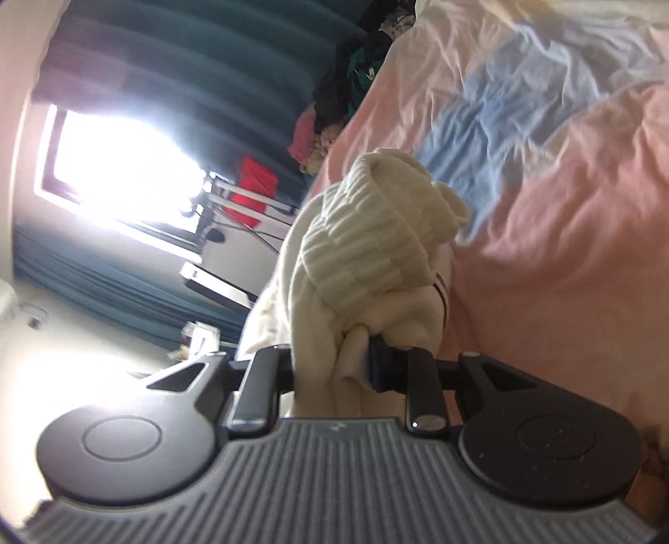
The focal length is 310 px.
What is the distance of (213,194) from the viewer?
1264 millimetres

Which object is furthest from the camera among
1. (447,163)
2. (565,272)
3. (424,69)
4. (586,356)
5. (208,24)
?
(208,24)

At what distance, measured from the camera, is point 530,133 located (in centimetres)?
28.1

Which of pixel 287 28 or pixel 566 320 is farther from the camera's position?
pixel 287 28

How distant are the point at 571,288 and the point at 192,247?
87.13 inches

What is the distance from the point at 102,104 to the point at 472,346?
2.15m

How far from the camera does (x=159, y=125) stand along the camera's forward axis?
4.853ft

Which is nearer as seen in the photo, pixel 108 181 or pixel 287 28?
pixel 287 28

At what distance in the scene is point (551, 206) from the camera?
9.27 inches

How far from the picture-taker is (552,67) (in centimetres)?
26.8

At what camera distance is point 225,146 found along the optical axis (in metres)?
1.64

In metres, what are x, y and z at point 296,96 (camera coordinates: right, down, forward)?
(-0.260, -0.932, 1.567)

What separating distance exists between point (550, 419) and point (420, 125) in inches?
20.37

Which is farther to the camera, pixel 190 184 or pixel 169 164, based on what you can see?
pixel 169 164

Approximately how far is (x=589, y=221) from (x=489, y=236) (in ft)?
0.37

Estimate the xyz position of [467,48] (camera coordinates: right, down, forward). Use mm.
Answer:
(222, -379, 425)

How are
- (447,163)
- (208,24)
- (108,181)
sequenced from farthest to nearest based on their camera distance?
(108,181) → (208,24) → (447,163)

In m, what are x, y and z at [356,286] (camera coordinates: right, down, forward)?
(0.005, 0.009, 0.109)

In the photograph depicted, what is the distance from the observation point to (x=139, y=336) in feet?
7.19

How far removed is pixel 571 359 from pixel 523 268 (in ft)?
0.32

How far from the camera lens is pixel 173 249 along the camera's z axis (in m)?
1.98

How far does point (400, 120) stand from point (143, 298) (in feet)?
7.75

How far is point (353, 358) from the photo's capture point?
106mm
